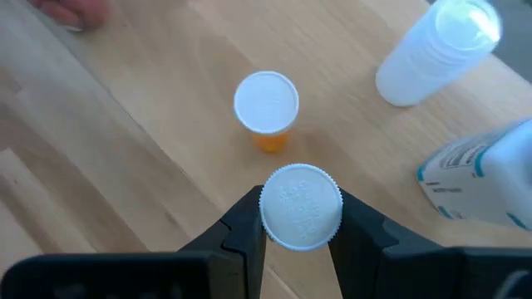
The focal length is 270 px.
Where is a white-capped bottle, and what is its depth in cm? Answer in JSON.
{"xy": [300, 206], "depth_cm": 8.2}
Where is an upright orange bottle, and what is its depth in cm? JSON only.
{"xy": [268, 112], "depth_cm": 10.7}
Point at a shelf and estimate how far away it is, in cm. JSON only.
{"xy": [125, 124], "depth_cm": 32.2}
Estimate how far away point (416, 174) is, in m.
0.162
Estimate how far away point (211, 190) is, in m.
0.163
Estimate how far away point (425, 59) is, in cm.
12.4
